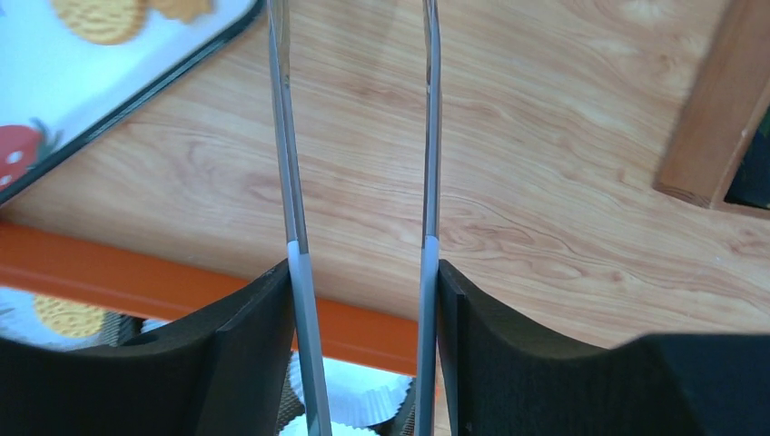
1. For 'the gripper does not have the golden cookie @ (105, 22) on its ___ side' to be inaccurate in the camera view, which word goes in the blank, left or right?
Left
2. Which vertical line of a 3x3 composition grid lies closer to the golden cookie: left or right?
Left
